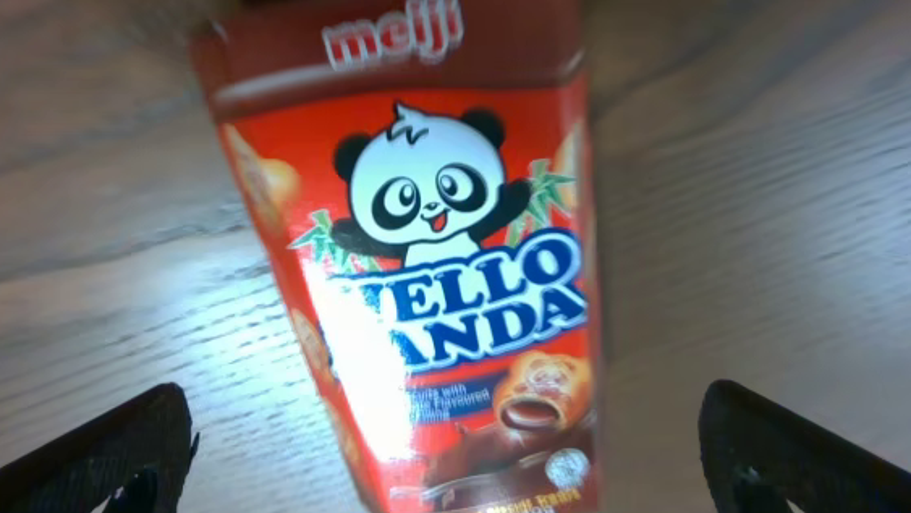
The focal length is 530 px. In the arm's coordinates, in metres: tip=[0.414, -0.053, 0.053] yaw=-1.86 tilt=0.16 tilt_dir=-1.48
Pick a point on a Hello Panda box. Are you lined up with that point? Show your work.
Hello Panda box: at (442, 267)
Spot straight below the gripper: (420, 350)
Offset right in the picture ~ 0.004 m
Offset up in the picture ~ 0.020 m
Picture right, in the arm's axes = (cos(yaw), sin(yaw)) = (cos(-1.86), sin(-1.86)) = (-0.285, -0.958)
Picture up, in the arm's axes = (-sin(yaw), cos(yaw)) = (0.958, -0.285)
Move = offset right * picture right + offset up * picture up = 0.004 * (-0.285, -0.958) + 0.020 * (0.958, -0.285) = (0.018, -0.010) m
Target = tip + move = (0.414, -0.053) + (0.018, -0.010) = (0.432, -0.063) m
Length of the move = sqrt(0.018**2 + (-0.010)**2) = 0.021 m
Lined up (within 0.02 m)? 0.021 >= 0.02, so no
